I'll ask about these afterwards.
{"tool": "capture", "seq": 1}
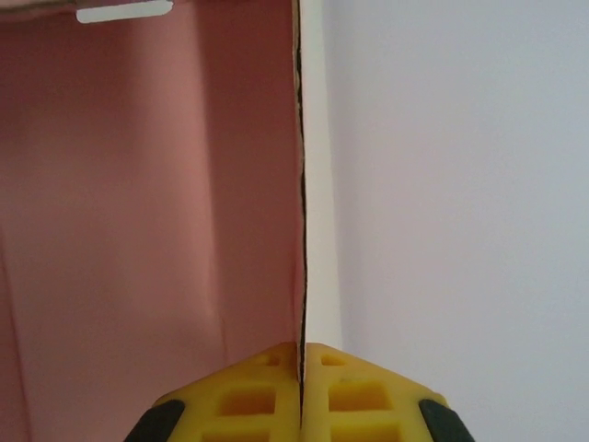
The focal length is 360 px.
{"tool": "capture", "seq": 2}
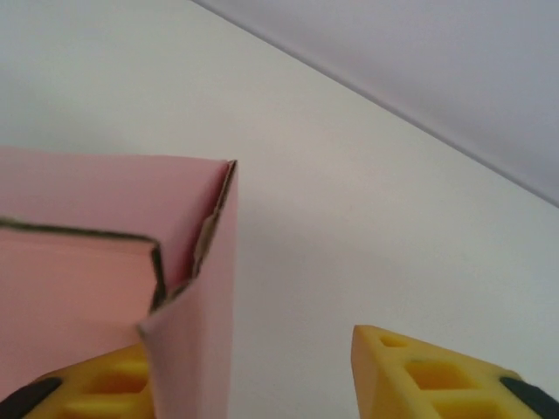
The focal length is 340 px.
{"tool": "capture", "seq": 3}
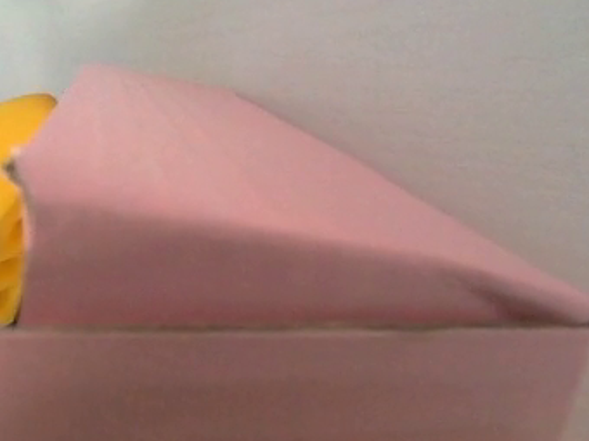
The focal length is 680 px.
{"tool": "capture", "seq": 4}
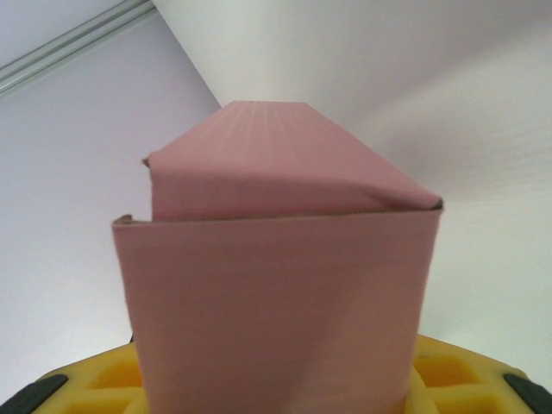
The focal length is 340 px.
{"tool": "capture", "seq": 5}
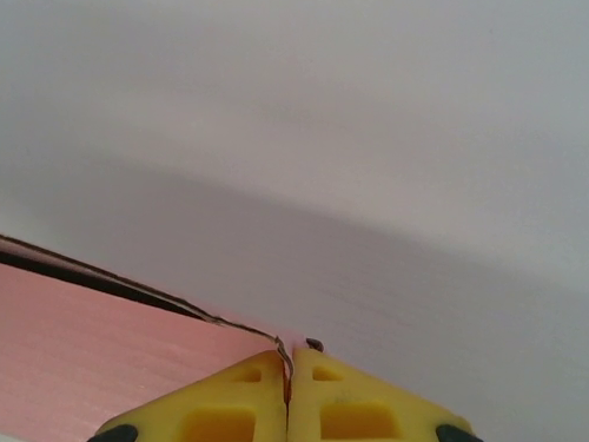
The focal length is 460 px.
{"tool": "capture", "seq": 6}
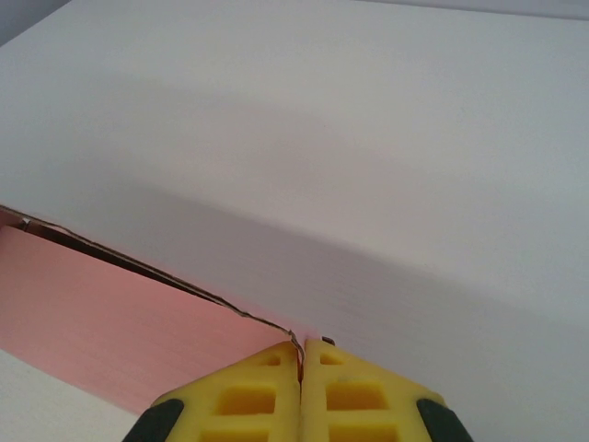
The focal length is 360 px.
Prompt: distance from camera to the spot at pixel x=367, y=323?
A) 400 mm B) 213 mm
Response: B) 213 mm

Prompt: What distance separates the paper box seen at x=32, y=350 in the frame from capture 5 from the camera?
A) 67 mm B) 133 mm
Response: B) 133 mm

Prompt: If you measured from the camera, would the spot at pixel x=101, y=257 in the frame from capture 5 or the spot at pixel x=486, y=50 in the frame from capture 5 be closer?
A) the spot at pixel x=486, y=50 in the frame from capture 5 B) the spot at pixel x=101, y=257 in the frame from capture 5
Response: B) the spot at pixel x=101, y=257 in the frame from capture 5

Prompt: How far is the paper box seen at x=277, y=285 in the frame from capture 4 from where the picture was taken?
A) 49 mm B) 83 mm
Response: A) 49 mm

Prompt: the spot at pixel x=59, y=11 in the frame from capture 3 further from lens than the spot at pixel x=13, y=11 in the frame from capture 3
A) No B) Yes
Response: A) No

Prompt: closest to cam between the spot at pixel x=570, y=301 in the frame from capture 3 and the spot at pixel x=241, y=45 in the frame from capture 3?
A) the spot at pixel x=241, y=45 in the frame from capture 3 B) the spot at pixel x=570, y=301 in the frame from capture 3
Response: B) the spot at pixel x=570, y=301 in the frame from capture 3

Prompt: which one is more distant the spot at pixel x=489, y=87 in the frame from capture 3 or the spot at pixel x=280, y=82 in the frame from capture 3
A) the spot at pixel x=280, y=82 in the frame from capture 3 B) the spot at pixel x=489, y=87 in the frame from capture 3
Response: A) the spot at pixel x=280, y=82 in the frame from capture 3

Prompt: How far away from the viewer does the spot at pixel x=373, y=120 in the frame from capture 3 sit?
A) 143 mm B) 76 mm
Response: A) 143 mm

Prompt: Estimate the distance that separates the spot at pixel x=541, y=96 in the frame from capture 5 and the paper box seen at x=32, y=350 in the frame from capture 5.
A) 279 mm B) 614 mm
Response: A) 279 mm

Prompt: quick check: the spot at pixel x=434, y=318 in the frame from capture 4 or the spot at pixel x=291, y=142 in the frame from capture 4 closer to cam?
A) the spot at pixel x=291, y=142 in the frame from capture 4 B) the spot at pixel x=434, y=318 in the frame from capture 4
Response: A) the spot at pixel x=291, y=142 in the frame from capture 4

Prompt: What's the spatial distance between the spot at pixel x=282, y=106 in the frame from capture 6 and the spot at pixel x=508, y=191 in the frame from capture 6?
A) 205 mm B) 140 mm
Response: A) 205 mm

